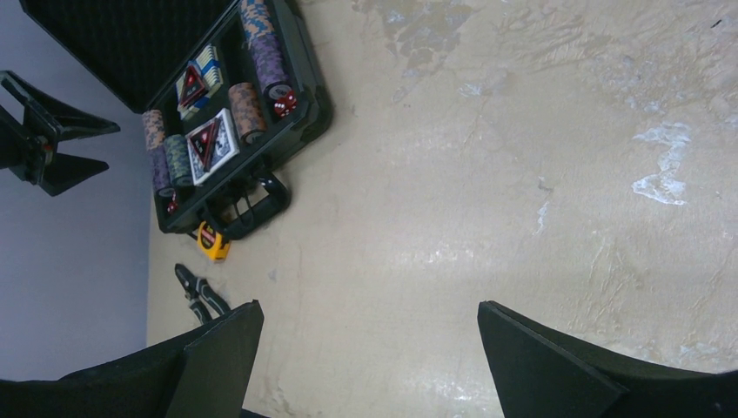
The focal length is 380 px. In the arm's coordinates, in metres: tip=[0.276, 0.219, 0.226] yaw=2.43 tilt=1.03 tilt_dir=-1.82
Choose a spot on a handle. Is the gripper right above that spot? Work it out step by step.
Handle: pixel (234, 230)
Going straight down, the gripper lands at: (521, 284)
Offset right in the picture: about -0.363 m
Offset up in the picture: about 0.066 m
Picture right, in the arm's axes = (cos(yaw), sin(yaw)) = (cos(2.43), sin(2.43)) = (-0.757, 0.653)
Picture up, in the arm's axes = (-sin(yaw), cos(yaw)) = (-0.653, -0.757)
Move = offset right * picture right + offset up * picture up = -0.363 * (-0.757, 0.653) + 0.066 * (-0.653, -0.757) = (0.232, -0.287) m
New position = tip + move = (0.276, 0.219) + (0.232, -0.287) = (0.508, -0.068) m
Distance to move = sqrt(0.232^2 + (-0.287)^2) = 0.369 m
Lined up (within 0.02 m)? 0.369 >= 0.02, so no
